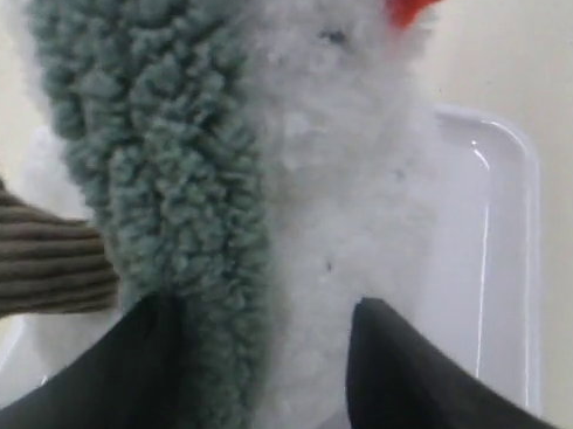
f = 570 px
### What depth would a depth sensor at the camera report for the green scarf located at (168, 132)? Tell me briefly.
Looks like 10 centimetres.

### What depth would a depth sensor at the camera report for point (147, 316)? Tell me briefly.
Looks like 10 centimetres.

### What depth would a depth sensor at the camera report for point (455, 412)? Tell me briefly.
Looks like 7 centimetres.

